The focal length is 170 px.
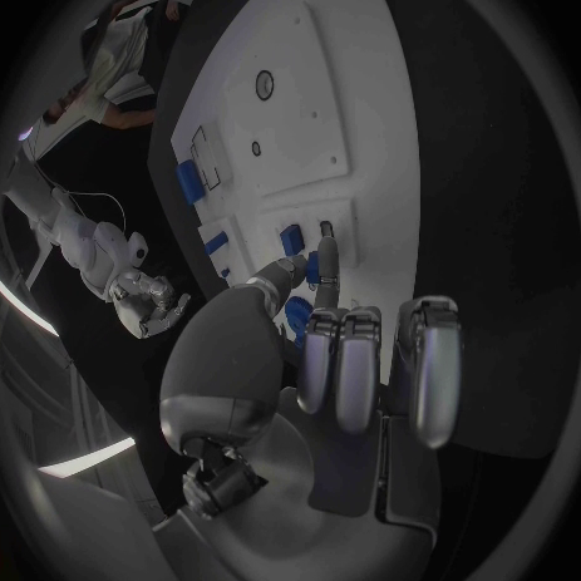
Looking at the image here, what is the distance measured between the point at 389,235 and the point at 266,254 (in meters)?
0.16

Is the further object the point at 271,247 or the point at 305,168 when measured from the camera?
the point at 271,247

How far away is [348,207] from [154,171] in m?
0.63

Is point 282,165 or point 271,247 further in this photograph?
point 271,247

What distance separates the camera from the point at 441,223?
0.291 feet

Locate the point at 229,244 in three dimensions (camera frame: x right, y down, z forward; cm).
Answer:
(-10.1, -6.1, 26.9)

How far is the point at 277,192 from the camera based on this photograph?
0.549ft

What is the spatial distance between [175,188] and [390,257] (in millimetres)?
485

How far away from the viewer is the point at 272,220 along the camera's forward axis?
0.597 feet

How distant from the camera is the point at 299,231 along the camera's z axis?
0.16m

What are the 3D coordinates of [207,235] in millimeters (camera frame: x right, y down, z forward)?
(-161, -86, 307)

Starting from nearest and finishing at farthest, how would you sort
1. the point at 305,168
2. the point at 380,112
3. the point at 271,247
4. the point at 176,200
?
the point at 380,112, the point at 305,168, the point at 271,247, the point at 176,200

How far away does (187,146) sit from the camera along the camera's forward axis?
22.6cm

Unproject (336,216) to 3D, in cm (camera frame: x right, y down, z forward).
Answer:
(3.7, -4.8, 13.1)

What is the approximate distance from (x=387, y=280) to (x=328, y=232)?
6.2cm

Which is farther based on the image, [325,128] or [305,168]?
[305,168]

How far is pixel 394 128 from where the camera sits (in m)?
0.08

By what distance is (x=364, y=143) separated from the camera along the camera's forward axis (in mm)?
95

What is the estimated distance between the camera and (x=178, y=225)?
477 millimetres

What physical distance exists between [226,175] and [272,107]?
0.10 m

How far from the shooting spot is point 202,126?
155 millimetres

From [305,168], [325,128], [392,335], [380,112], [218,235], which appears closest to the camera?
[380,112]

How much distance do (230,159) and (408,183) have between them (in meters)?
0.20
